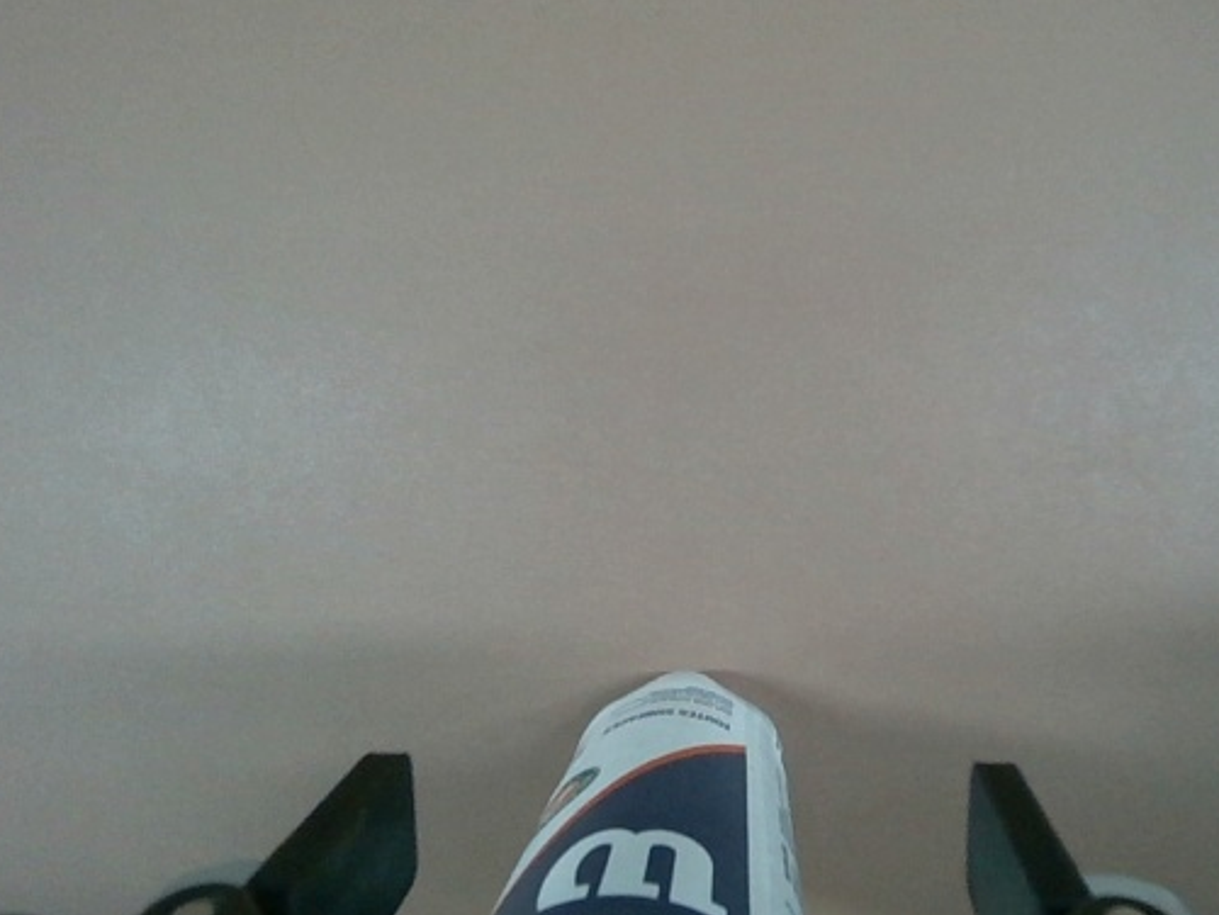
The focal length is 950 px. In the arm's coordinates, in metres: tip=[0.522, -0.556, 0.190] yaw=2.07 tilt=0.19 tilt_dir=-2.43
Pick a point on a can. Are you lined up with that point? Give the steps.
Can: pixel (650, 908)
Going straight down, the gripper lands at: (748, 672)
Error right in the picture ≈ -0.011 m
Error up in the picture ≈ -0.025 m
Picture right, in the arm's axes = (cos(yaw), sin(yaw)) = (cos(2.07), sin(2.07)) = (-0.479, 0.878)
Picture up, in the arm's axes = (-sin(yaw), cos(yaw)) = (-0.878, -0.479)
Move = error right * picture right + error up * picture up = -0.011 * (-0.479, 0.878) + (-0.025) * (-0.878, -0.479) = (0.027, 0.002) m
New position = tip + move = (0.522, -0.556) + (0.027, 0.002) = (0.549, -0.554) m
Distance to move = sqrt(0.027^2 + 0.002^2) = 0.027 m
Lined up (within 0.02 m)? 0.027 >= 0.02, so no
